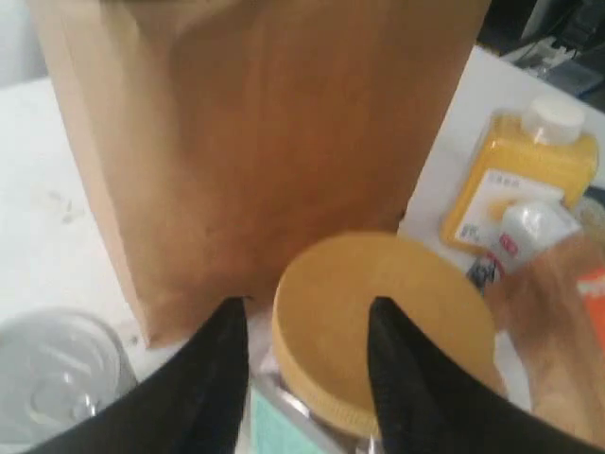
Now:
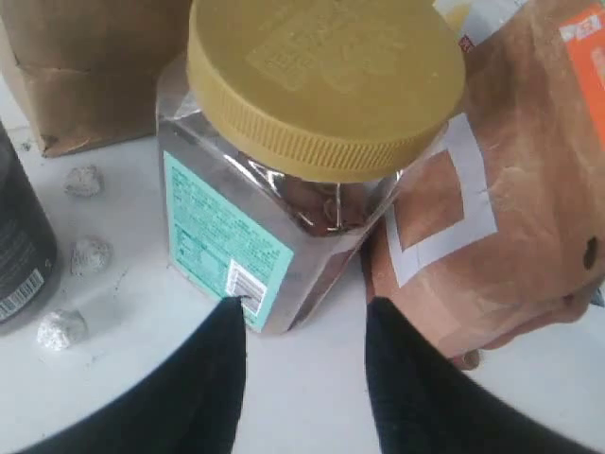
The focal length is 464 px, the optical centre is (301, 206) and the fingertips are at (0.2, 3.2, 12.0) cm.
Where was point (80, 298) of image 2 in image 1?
out of view
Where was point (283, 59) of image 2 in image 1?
[343, 343]
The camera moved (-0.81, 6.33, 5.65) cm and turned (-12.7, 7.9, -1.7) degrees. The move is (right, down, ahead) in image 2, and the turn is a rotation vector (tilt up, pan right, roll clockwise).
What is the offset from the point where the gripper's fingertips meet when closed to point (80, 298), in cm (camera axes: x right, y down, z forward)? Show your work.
Same point in image 1: out of view, so can't triangulate
Depth by eye ≈ 23.9 cm
Right of the camera ≈ -11.2 cm
Down from the camera ≈ 4.7 cm
From the fingertips = (right, down, depth) - fingertips = (-11.2, 4.7, 23.9) - (0.2, 3.2, 12.0) = (-11.4, 1.5, 11.9) cm
Between the fingers? no
